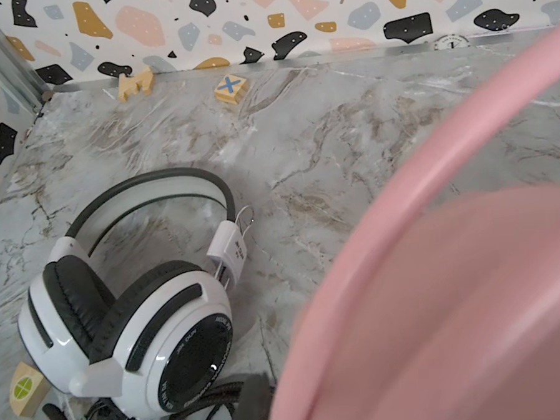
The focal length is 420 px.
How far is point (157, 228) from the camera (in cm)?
42.2
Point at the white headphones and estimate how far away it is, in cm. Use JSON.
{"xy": [138, 348], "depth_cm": 26.0}
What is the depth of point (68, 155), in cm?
50.9
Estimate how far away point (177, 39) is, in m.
0.55
